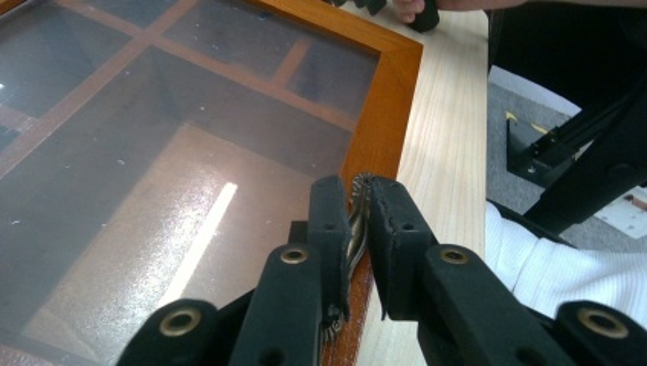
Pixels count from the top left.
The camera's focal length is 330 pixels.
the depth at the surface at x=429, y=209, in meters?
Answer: about 0.222 m
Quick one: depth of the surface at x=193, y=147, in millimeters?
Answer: about 189 mm
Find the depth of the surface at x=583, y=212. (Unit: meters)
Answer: about 0.426 m
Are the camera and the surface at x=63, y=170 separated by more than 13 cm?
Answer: yes
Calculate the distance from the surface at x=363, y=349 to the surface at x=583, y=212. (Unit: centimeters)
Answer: about 41.2 cm
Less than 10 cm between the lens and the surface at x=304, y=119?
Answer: no
